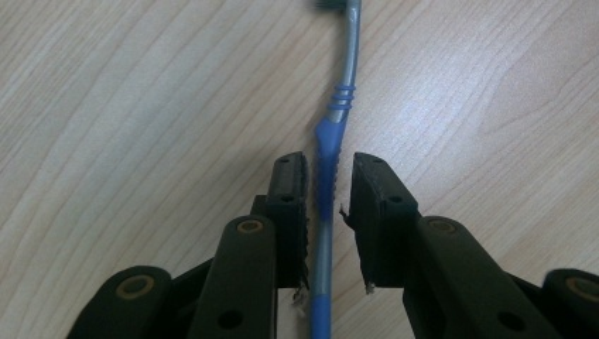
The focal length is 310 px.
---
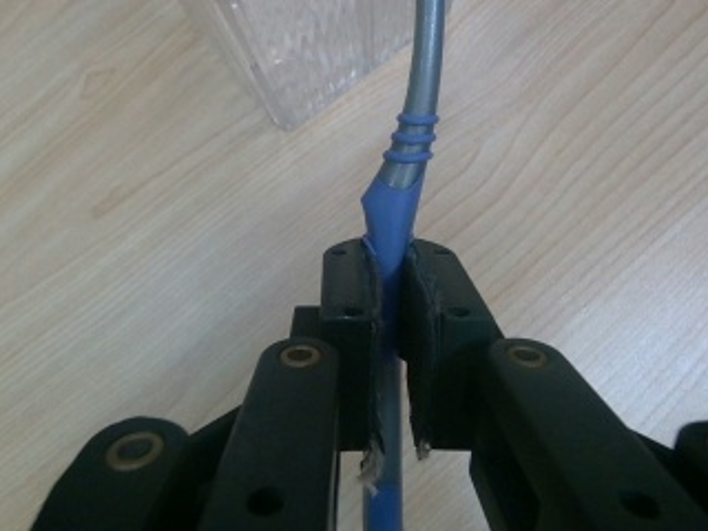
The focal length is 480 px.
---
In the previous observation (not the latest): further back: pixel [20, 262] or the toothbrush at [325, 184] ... pixel [20, 262]
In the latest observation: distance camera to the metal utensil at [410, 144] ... 0.091 meters
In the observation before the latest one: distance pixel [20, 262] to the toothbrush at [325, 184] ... 0.129 meters
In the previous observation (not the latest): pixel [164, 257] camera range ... 0.127 meters
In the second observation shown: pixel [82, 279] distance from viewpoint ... 0.211 meters
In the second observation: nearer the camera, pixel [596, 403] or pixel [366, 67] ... pixel [596, 403]
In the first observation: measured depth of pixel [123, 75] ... 0.115 meters
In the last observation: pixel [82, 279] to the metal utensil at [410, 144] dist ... 0.181 meters
